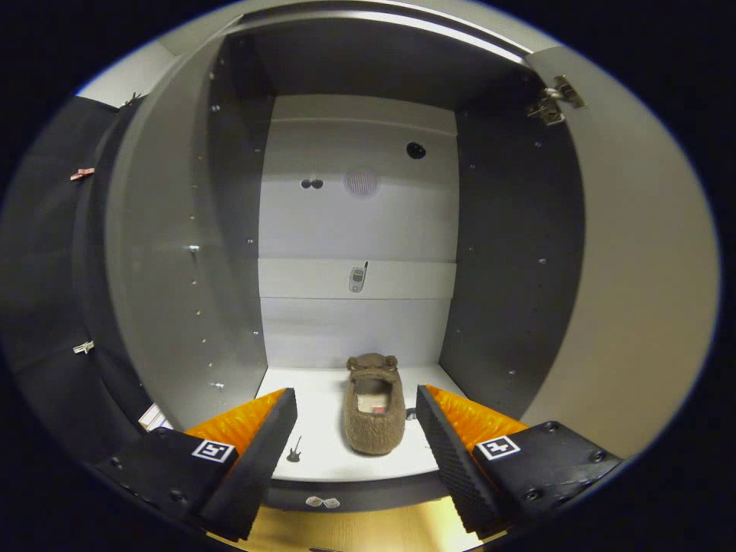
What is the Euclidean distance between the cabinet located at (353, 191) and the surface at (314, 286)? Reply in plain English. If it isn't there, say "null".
Close to 19.1 cm.
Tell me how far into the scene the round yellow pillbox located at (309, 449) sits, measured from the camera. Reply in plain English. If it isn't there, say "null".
null
